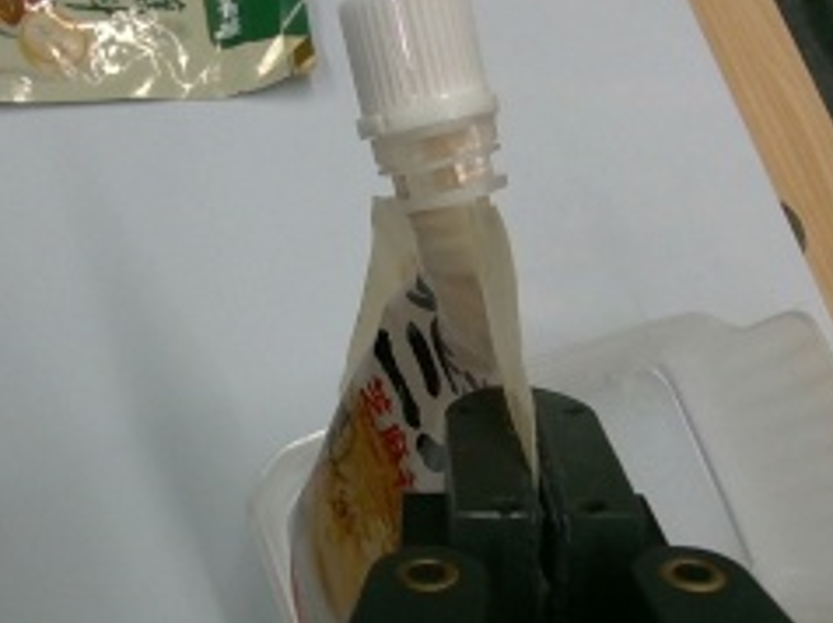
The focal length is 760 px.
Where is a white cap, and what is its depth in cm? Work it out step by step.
Pixel: (407, 19)
Edge pixels: (352, 67), (475, 40)
Span in the image = √((475 - 352)² + (67 - 40)²) = 126 px
Actual span ≈ 1.5 cm
Distance = focal length × actual span / span in the image = 760 × 1.5 / 126 = 9.0 cm
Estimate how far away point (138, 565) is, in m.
0.31
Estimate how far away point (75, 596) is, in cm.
29.7
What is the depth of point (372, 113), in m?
0.09
